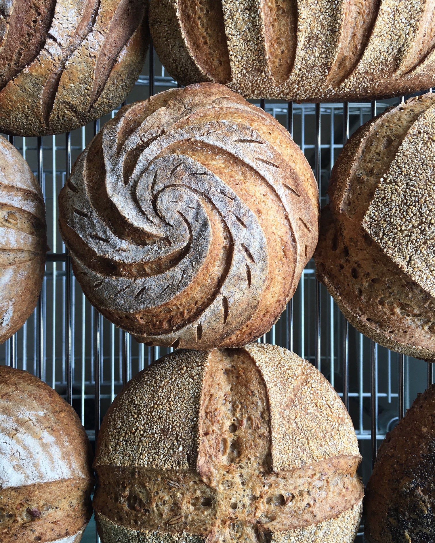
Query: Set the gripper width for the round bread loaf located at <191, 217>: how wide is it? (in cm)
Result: 21.5 cm
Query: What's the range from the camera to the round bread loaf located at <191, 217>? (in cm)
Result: 51.7 cm
